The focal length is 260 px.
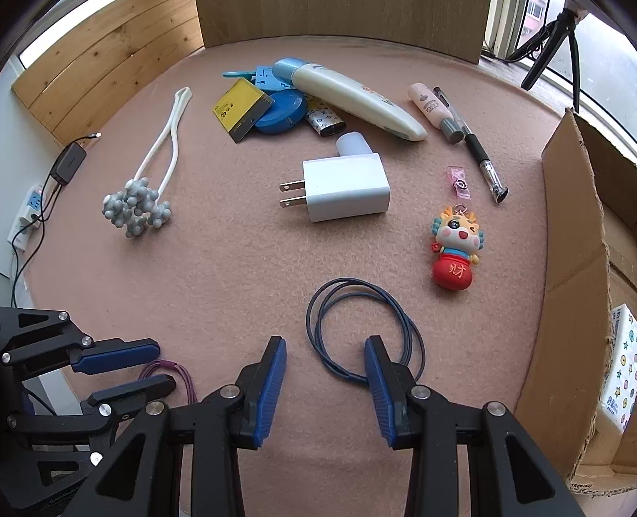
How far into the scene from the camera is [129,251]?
170 millimetres

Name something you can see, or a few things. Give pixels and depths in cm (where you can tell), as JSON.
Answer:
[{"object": "grey roller massager", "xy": [136, 209], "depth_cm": 14.9}, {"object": "cardboard box", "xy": [573, 255]}, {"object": "tissue pack", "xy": [623, 371]}, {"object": "dark blue hair tie", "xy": [323, 296]}, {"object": "cream tube", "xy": [352, 96], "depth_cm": 16.0}, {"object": "white charger", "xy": [344, 188], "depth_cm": 13.5}]

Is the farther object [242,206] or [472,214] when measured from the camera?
[242,206]

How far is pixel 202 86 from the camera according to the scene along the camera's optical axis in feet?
0.915

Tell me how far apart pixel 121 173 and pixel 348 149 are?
25.7cm

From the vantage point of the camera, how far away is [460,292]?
0.127m

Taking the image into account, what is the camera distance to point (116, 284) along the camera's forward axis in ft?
0.524

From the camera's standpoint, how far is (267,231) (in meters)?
0.157

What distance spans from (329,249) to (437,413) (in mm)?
104

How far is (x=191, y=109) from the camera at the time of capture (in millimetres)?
249

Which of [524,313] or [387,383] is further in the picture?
[524,313]

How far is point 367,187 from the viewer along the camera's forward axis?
134 millimetres

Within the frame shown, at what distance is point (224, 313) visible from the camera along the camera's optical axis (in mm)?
139

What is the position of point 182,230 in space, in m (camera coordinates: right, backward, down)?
(-0.099, -0.169, -0.022)

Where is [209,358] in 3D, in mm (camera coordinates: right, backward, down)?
(-62, -129, 56)

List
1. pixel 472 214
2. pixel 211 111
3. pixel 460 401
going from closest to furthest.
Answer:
1. pixel 460 401
2. pixel 472 214
3. pixel 211 111

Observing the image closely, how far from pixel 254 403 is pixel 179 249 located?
0.132m

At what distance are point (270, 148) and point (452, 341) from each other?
0.606ft
